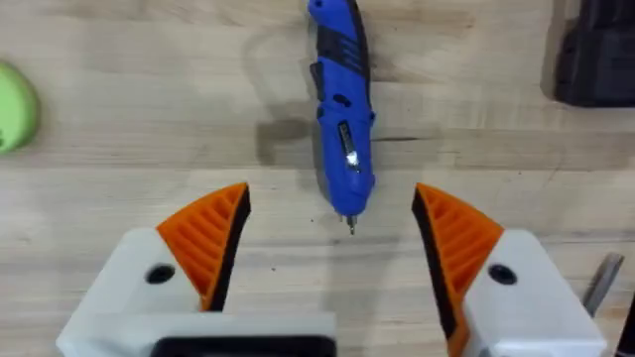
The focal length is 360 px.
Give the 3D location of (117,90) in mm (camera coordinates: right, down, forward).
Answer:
(-185, -75, 328)

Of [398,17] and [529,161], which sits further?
[529,161]

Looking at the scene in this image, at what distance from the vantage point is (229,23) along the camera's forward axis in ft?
1.070

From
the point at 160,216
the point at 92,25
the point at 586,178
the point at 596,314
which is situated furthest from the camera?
the point at 596,314

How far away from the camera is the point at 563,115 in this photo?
0.383m

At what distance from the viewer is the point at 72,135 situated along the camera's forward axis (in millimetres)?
333

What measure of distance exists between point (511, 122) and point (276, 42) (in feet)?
0.830

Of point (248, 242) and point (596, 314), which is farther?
point (596, 314)

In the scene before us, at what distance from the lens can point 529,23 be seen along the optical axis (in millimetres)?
357

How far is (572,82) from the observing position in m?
0.345

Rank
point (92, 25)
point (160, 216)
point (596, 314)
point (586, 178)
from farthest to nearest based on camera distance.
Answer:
point (596, 314) > point (586, 178) > point (160, 216) > point (92, 25)

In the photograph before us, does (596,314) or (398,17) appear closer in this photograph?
(398,17)

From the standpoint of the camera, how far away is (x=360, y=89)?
32.9 cm

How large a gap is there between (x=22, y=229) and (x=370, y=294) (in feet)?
1.173

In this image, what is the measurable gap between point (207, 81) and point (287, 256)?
0.193 meters

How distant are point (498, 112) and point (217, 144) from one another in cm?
28.6

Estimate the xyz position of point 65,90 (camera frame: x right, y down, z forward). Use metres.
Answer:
(-0.229, -0.074, 0.324)

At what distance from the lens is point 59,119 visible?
0.329 metres

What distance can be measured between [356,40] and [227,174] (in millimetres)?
175

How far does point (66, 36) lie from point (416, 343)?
477mm

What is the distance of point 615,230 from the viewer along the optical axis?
420 millimetres

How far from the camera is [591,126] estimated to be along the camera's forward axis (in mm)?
388

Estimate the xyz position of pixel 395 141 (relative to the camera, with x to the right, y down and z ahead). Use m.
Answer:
(0.075, -0.033, 0.369)
